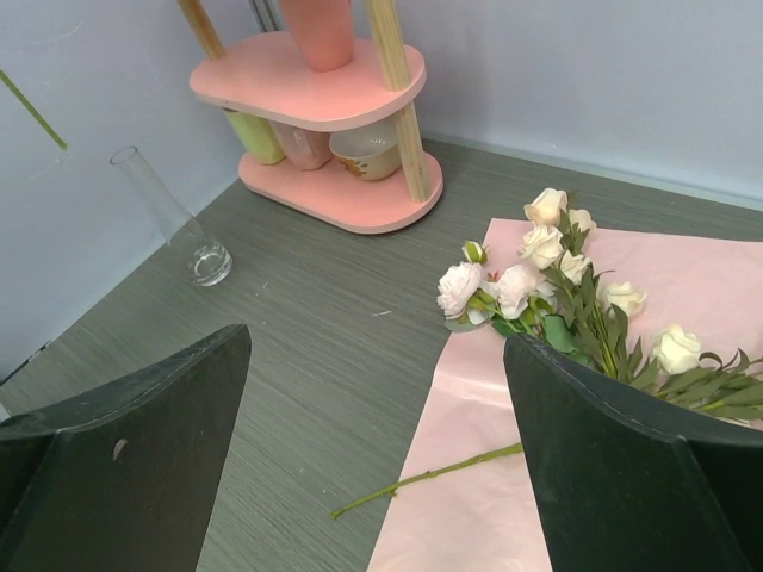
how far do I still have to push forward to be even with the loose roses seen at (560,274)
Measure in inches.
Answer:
~8.7 in
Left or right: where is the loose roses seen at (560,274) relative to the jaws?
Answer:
Right
